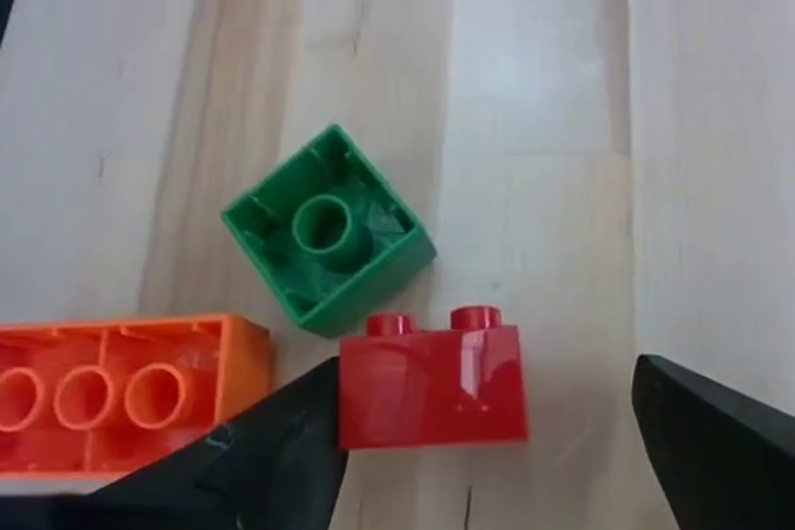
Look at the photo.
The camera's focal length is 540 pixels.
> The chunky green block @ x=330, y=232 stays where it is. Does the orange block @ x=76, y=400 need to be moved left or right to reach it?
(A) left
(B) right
(B) right
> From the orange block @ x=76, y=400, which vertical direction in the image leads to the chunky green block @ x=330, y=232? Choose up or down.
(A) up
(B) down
(A) up
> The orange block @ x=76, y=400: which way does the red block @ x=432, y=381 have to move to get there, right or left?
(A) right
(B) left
(B) left
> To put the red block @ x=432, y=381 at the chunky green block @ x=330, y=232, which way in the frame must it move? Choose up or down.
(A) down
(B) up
(B) up
